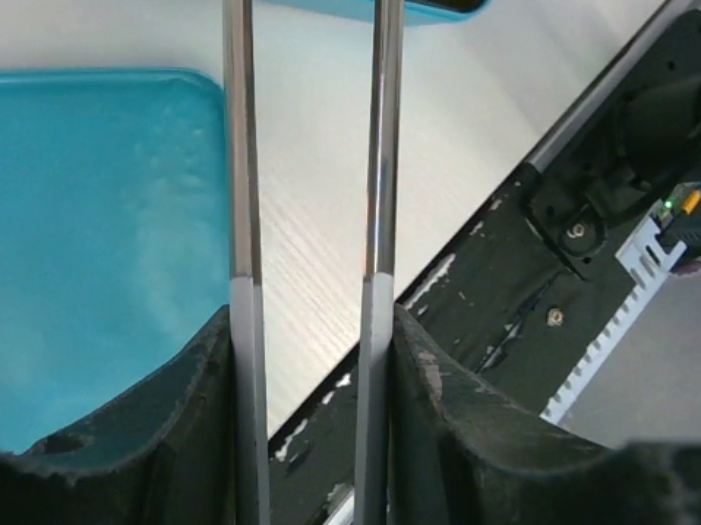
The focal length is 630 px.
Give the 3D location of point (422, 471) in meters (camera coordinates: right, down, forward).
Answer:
(0.010, 0.030, 0.091)

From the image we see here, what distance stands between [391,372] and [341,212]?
0.222 meters

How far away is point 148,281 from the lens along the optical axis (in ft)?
0.978

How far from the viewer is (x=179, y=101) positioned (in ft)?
0.990

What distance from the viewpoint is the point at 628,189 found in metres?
0.403

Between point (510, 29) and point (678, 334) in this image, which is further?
point (678, 334)

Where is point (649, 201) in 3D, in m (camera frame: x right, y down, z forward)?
(0.189, -0.039, 0.408)

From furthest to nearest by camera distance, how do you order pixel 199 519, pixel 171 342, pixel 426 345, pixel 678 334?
pixel 678 334 > pixel 171 342 > pixel 426 345 > pixel 199 519

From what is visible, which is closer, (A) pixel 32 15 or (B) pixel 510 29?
(A) pixel 32 15

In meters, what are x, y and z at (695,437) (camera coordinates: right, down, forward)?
(0.236, 0.120, 0.446)

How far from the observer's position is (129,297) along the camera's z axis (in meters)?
0.295

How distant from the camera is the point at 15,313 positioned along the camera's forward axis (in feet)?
0.903

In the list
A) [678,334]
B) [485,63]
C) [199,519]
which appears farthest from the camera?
[678,334]

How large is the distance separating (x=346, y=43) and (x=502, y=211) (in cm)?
13.4

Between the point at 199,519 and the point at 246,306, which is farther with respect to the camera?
the point at 246,306

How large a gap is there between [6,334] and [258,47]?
18.2 cm

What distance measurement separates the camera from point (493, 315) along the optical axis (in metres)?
0.378

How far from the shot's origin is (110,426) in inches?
3.13

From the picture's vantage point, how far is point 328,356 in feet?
1.114

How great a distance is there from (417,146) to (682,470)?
33.2 centimetres

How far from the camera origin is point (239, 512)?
120 mm

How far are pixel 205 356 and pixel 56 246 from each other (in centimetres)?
20.7

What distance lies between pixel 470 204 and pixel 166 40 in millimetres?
190
